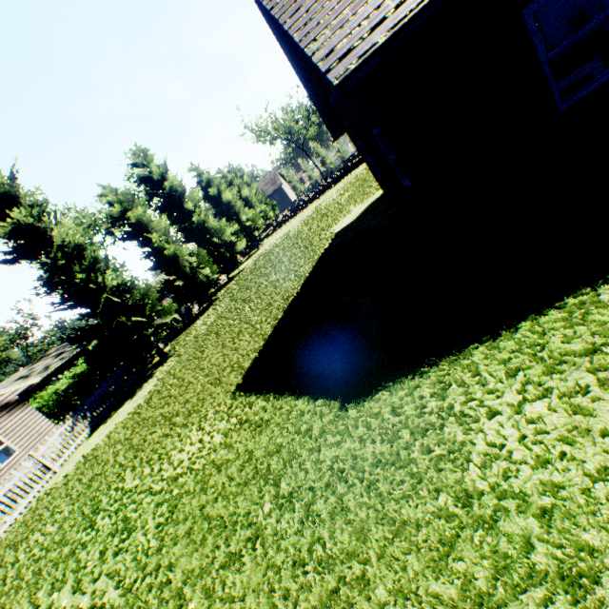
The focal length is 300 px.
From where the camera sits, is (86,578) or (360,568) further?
(86,578)

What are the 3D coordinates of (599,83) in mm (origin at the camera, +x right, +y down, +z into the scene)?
(4586, -3434, 4727)

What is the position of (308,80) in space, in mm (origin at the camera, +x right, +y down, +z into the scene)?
(161, -8452, 11484)

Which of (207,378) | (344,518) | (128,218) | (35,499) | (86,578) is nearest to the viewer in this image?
(344,518)

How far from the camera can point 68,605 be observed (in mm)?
4578

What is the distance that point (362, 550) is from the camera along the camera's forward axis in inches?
100

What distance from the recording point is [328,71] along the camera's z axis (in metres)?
5.00

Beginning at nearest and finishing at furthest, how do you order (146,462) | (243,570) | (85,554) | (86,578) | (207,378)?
(243,570), (86,578), (85,554), (146,462), (207,378)

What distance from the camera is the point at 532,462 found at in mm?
2291

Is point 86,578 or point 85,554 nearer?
point 86,578

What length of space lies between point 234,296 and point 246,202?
33.1m

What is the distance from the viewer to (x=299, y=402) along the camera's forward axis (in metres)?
4.73

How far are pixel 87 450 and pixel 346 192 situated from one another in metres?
22.3

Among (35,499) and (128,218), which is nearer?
(35,499)

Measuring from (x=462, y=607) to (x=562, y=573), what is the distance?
630mm

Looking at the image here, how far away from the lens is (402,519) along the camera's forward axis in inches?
98.7

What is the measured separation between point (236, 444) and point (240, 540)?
1.67m

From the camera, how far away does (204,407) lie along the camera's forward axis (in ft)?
23.8

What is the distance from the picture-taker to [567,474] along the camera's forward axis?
6.93 feet

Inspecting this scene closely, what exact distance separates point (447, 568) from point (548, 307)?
2.68m

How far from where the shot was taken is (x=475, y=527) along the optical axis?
7.16 ft

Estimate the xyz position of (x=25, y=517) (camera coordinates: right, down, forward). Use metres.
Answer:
(-8.66, 6.59, 9.44)

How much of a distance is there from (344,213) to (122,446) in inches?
560
